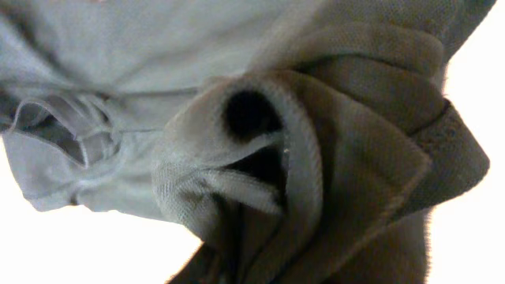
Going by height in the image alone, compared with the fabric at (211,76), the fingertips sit lower.
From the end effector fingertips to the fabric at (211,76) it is 126 millimeters.
